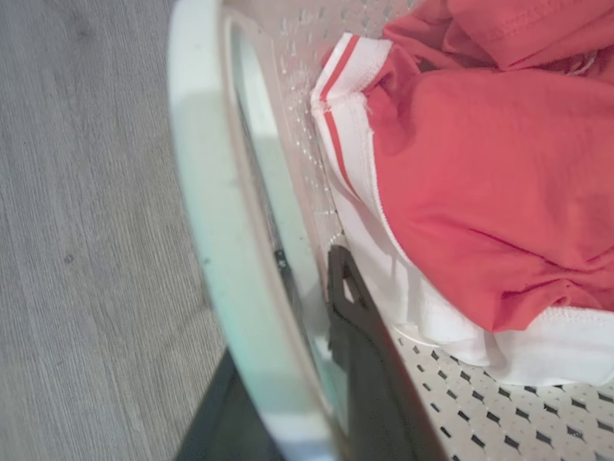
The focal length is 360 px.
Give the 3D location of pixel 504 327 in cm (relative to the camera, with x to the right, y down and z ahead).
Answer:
(9.0, 4.4, 16.1)

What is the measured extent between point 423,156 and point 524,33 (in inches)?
2.34

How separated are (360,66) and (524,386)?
0.165m

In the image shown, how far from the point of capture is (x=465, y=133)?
14.1 cm

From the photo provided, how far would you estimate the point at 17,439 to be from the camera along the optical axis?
0.401 m

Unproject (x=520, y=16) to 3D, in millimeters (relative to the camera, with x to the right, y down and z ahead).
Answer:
(80, -80, 126)

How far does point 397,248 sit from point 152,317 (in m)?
0.324

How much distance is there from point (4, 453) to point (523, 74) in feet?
1.915

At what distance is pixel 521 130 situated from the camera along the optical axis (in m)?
0.140

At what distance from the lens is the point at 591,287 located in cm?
16.1

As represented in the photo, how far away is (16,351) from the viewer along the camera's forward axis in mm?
400

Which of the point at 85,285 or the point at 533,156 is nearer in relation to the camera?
the point at 533,156

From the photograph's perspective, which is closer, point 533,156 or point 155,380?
point 533,156

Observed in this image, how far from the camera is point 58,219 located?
0.398 meters

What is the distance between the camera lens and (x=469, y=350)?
173mm

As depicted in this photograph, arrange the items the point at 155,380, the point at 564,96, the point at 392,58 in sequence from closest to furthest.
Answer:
the point at 564,96, the point at 392,58, the point at 155,380

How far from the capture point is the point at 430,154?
0.461 ft
